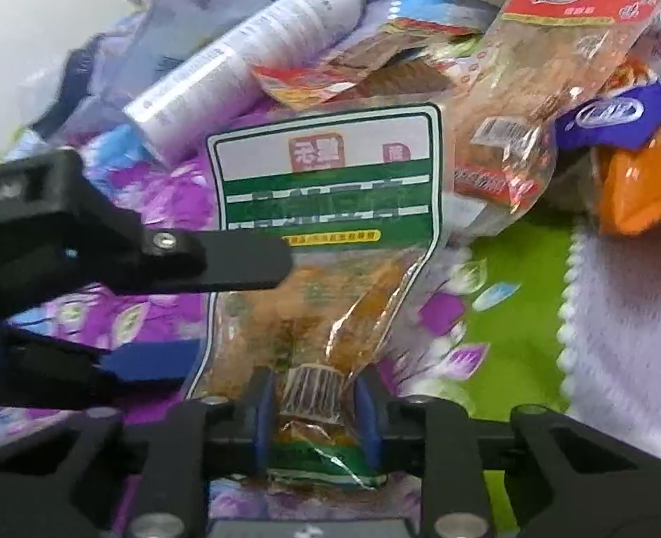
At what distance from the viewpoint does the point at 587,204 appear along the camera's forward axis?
7.30 inches

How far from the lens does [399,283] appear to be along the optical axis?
0.549ft

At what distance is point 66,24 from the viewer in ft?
3.863

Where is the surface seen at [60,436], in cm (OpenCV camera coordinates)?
(-4.5, 2.9, 7.6)

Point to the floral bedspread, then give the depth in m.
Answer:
(513,304), 0.185 m

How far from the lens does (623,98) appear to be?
0.172m

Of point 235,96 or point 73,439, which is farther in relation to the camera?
point 235,96

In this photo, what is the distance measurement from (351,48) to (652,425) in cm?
32.3

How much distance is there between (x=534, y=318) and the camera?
0.176m

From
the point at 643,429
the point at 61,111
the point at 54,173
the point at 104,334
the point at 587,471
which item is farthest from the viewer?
the point at 61,111

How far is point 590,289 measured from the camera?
174 millimetres

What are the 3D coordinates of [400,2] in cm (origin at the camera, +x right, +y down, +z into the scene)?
(6.1, -22.4, 39.6)

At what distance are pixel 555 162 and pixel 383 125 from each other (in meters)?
0.070

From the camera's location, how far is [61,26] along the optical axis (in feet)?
3.834

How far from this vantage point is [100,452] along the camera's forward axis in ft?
0.245

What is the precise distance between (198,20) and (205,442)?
359 mm

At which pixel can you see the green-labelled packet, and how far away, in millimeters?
(324, 213), 183 millimeters

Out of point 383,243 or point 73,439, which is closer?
point 73,439

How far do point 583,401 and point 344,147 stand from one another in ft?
0.385
